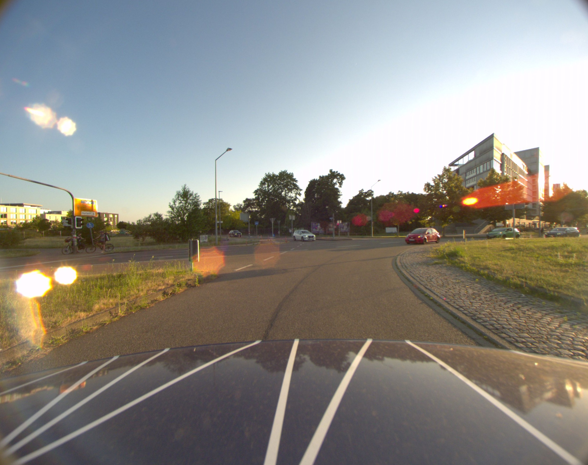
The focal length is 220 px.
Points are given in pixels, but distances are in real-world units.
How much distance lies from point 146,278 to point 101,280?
172 cm

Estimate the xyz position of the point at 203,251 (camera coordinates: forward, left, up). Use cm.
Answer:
(1834, 761, -160)

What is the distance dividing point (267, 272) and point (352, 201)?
66.1 meters

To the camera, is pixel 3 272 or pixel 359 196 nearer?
pixel 3 272

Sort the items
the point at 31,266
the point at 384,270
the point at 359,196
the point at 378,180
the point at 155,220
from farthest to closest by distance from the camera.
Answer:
the point at 359,196, the point at 378,180, the point at 155,220, the point at 31,266, the point at 384,270

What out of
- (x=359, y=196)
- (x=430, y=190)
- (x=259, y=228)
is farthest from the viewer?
(x=359, y=196)

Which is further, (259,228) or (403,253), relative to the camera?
(259,228)

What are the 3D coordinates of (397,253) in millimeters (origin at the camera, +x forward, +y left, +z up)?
(13091, -6314, -1301)

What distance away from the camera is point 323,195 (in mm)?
48156

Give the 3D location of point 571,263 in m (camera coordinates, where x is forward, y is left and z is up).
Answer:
(7.12, -9.32, -1.05)

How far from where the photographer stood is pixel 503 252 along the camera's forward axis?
34.2 ft

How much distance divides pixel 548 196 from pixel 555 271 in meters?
82.0

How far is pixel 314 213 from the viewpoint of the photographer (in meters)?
54.0

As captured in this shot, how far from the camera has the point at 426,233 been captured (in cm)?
2060

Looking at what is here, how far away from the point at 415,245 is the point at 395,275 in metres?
13.9

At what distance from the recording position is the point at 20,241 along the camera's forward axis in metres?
25.3

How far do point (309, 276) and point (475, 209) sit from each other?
42647 mm

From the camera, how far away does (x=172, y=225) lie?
90.8 ft

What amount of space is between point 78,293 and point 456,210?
48057 millimetres

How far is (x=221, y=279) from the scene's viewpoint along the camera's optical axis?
7.49 metres

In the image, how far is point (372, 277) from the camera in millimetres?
7087

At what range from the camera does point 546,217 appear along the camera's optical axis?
2009 inches

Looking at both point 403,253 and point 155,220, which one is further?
point 155,220
